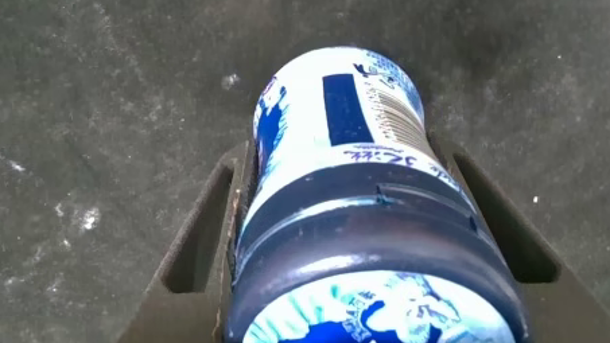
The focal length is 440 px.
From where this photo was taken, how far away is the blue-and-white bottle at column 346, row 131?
7.7 centimetres.
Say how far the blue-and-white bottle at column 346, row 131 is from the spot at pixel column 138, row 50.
8.0 centimetres.
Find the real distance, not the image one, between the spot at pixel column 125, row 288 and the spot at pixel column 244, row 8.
10.2 centimetres.
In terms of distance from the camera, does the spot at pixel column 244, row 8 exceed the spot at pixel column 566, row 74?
Nope.
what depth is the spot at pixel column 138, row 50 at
12.7 centimetres.
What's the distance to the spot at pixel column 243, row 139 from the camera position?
14.0 centimetres.
